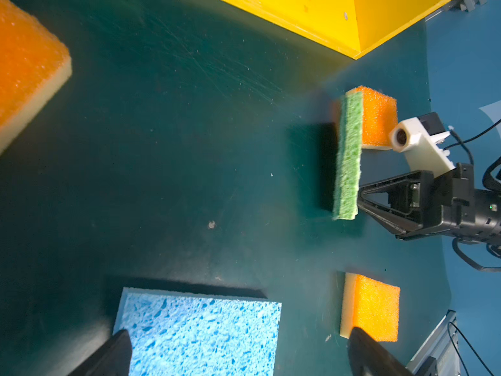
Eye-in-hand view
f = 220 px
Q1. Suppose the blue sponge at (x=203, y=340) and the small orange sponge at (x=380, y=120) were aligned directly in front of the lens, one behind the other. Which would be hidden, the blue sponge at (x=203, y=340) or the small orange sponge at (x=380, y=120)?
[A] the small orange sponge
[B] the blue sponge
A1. [A]

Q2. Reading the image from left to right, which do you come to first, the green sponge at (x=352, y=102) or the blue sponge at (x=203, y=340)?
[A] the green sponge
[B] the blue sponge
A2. [B]

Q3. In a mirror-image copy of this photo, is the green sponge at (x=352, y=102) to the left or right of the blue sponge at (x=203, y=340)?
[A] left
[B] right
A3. [A]

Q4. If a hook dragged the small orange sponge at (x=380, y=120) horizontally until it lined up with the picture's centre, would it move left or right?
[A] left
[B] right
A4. [A]

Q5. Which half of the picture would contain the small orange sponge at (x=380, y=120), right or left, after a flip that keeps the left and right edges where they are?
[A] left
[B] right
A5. [B]

